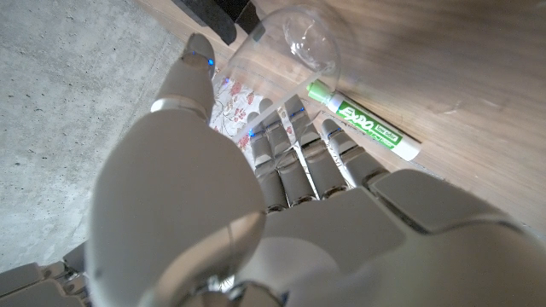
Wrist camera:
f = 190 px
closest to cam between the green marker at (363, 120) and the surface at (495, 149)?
The surface at (495, 149).
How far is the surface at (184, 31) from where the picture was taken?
46.5cm.
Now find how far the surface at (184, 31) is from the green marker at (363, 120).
48.2cm.
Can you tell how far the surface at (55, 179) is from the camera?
66.4cm.
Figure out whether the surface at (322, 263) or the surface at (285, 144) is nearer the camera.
The surface at (322, 263).
